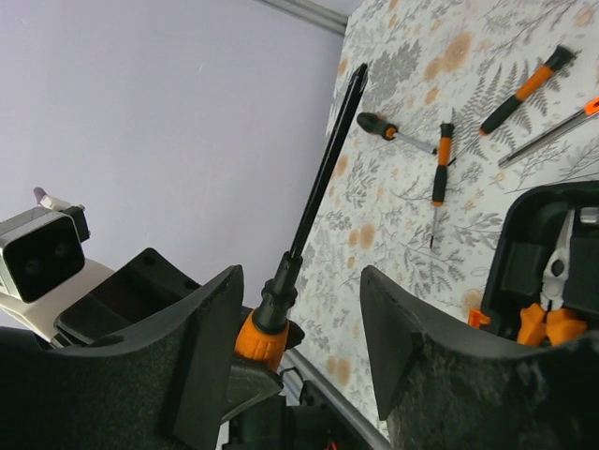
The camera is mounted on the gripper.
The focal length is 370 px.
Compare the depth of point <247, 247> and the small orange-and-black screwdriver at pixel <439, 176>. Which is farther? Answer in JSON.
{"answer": "point <247, 247>"}
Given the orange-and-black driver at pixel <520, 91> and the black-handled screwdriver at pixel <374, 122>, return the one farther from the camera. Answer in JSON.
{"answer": "black-handled screwdriver"}
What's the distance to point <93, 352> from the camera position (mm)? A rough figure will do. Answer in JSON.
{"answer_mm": 62}
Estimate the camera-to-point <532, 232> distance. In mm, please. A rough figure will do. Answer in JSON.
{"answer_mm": 282}
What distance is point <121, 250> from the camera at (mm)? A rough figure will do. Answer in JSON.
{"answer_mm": 709}
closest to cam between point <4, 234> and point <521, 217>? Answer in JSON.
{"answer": "point <4, 234>"}
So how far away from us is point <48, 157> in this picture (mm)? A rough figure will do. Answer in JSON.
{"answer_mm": 660}
